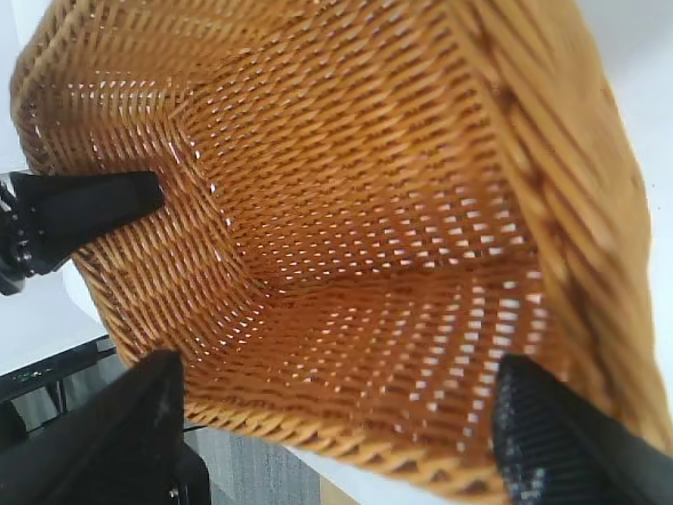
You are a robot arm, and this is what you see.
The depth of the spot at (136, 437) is 3.8 inches.
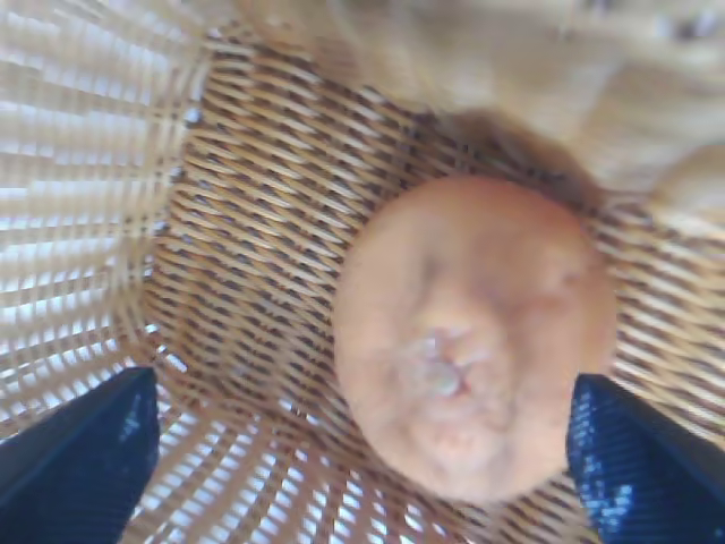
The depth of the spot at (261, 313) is 8.2 inches.
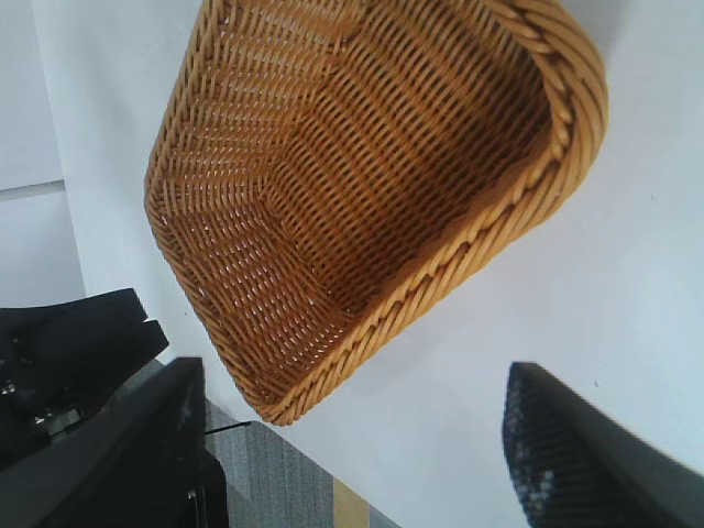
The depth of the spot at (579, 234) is 10.5 inches.
